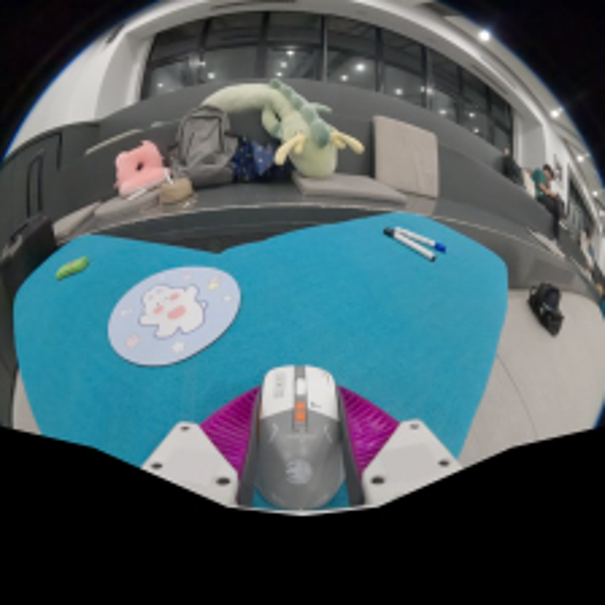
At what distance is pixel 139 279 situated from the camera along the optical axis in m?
0.340

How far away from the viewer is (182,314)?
27.4 centimetres

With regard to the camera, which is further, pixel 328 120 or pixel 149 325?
pixel 328 120

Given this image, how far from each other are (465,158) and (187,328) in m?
2.016

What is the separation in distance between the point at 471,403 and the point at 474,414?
0.015m

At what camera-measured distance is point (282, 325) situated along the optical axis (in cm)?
27.6

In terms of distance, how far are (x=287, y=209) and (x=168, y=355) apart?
622mm

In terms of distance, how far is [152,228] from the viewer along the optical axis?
2.144 feet

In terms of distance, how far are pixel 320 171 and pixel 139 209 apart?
79.8 centimetres

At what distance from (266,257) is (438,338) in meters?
0.307

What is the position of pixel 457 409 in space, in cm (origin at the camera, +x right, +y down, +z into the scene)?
(16.3, 11.3, 18.9)

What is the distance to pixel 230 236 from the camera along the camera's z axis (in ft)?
2.424

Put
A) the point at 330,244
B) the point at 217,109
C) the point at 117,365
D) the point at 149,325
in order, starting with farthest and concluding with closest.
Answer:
the point at 217,109 → the point at 330,244 → the point at 149,325 → the point at 117,365

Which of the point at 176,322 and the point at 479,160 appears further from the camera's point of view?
the point at 479,160

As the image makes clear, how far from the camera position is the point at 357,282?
35.8 cm

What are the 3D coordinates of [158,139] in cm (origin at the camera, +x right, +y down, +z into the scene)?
(-77.9, -87.4, 84.2)

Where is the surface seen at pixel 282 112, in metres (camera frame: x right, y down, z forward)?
(-0.098, -0.905, 0.850)

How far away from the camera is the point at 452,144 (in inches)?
51.89

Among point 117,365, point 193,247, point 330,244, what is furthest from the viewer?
point 193,247

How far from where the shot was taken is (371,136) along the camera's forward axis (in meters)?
1.089

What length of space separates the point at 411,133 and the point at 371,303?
4.520 feet

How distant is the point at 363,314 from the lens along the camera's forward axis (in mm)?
298

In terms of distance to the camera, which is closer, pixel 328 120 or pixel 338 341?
pixel 338 341
